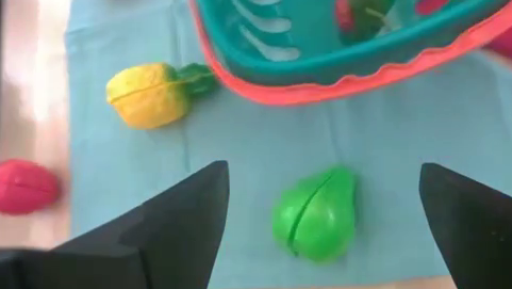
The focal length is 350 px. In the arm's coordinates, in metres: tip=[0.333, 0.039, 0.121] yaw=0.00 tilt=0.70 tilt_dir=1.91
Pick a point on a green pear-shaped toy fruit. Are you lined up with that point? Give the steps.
Green pear-shaped toy fruit: pixel (313, 215)
Spot straight below the gripper: (365, 206)
Offset right in the picture ≈ -0.025 m
Offset up in the picture ≈ -0.007 m
Picture right, in the arm's axes = (cos(yaw), sin(yaw)) = (cos(0.00), sin(0.00)) = (1.000, 0.000)
Picture up, in the arm's axes = (-sin(yaw), cos(yaw)) = (0.000, 1.000)
Move = offset right × picture right + offset up × picture up = -0.025 × (1.000, 0.000) + (-0.007) × (0.000, 1.000) = (-0.025, -0.007) m
Goal = tip + move = (0.333, 0.039) + (-0.025, -0.007) = (0.308, 0.032) m
Distance to move = √((-0.025)² + (-0.007)²) = 0.026 m
Lined up (within 0.02 m)? 0.026 ≥ 0.02, so no
